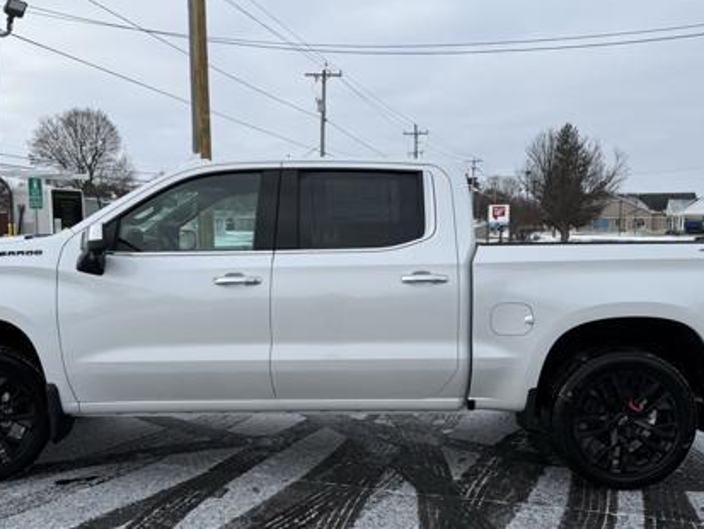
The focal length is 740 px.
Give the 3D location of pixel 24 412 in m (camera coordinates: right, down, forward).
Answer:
(-1.96, 0.88, 4.37)

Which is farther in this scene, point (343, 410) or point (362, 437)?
point (362, 437)

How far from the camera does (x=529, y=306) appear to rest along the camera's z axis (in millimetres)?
4261

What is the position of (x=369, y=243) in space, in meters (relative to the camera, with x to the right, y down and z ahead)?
(0.10, -0.12, 4.36)

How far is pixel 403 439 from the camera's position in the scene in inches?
213

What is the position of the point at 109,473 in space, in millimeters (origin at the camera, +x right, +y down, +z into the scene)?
(-1541, 1329, 4645)

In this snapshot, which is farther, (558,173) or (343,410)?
(558,173)

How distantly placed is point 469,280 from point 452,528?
4.46 ft

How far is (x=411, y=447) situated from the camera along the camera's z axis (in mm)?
5218

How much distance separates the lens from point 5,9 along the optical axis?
13430 millimetres

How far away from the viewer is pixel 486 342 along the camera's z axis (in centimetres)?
430

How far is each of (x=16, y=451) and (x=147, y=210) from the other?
1648 millimetres

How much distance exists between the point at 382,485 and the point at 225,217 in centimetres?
187

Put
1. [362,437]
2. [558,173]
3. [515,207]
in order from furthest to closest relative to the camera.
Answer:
[515,207]
[558,173]
[362,437]

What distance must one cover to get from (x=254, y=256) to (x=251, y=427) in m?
1.90

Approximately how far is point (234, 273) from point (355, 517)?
1.51 meters

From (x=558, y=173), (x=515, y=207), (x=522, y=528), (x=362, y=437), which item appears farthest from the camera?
(x=515, y=207)

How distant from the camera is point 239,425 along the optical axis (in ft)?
18.7

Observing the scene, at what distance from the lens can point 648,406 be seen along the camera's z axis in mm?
4296

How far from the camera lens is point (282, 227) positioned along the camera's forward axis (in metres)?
4.37

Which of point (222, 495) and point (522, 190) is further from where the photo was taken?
point (522, 190)

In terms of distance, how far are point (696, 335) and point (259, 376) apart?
2518 mm

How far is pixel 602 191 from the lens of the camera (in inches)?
2076
